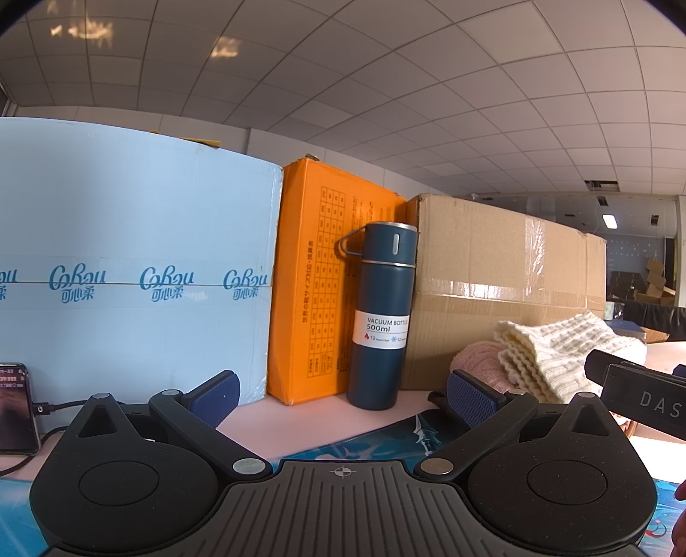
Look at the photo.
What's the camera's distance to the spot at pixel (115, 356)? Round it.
9 inches

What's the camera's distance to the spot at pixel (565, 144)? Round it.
108 inches

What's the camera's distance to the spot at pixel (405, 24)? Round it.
62 inches

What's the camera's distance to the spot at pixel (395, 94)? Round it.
103 inches

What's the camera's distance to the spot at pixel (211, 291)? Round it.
11 inches

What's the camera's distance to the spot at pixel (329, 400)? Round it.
15 inches

